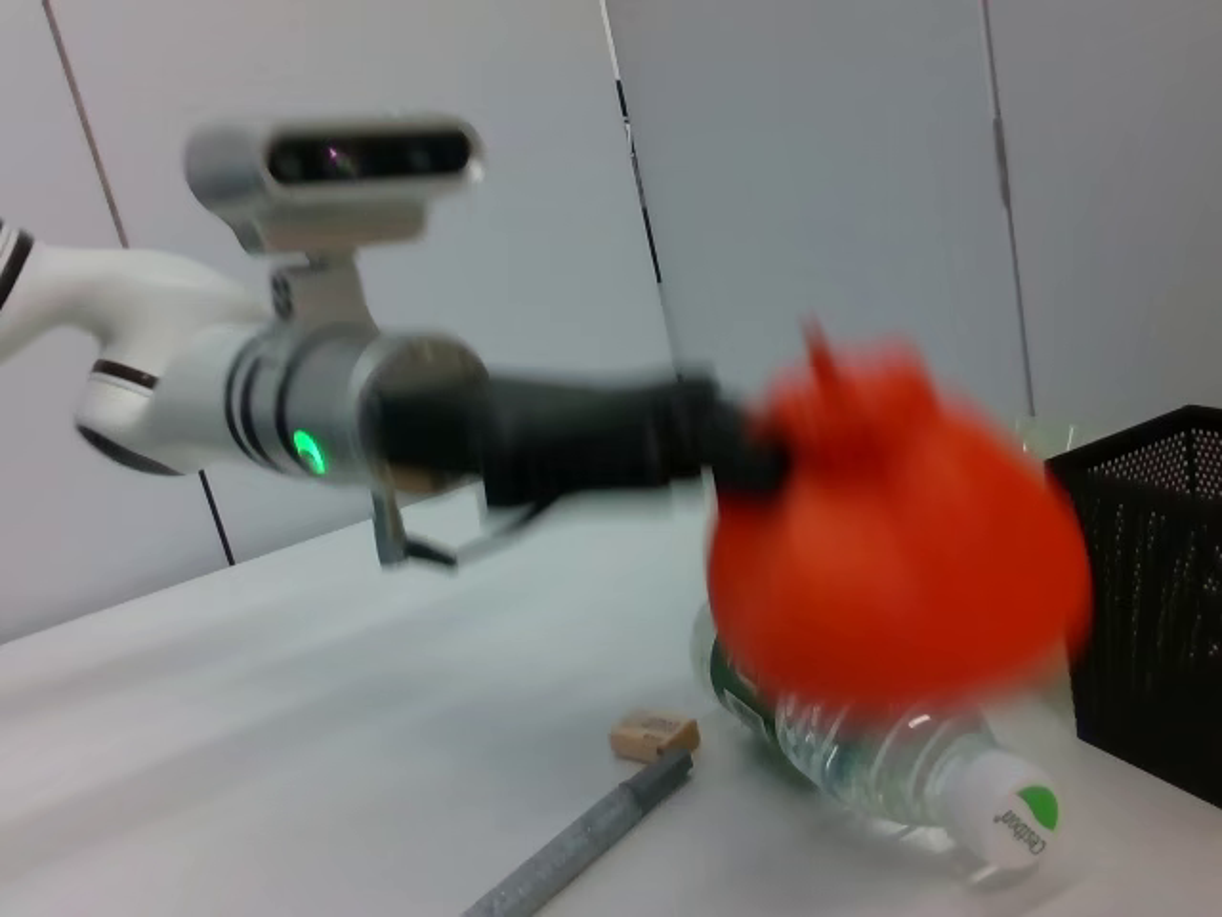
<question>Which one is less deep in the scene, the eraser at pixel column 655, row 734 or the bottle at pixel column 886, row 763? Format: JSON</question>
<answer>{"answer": "bottle"}</answer>
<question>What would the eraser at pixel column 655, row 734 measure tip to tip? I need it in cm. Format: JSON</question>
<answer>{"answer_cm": 3.8}</answer>
